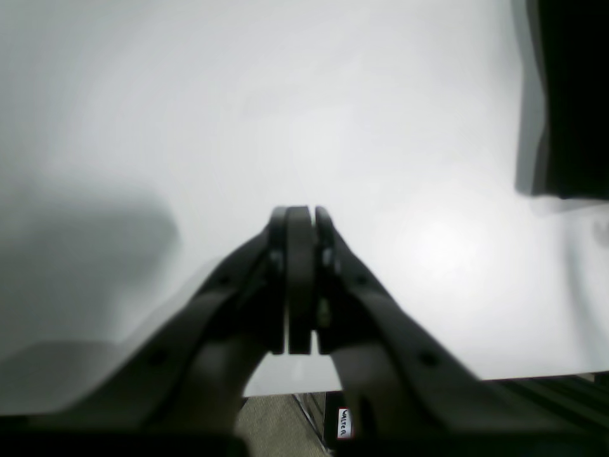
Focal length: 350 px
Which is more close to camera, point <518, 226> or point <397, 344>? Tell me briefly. Point <397, 344>.
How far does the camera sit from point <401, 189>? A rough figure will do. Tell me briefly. 20 cm, roughly.
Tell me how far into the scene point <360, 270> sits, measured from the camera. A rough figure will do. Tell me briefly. Roughly 9 cm.
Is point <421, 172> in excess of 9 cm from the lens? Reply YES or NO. YES.
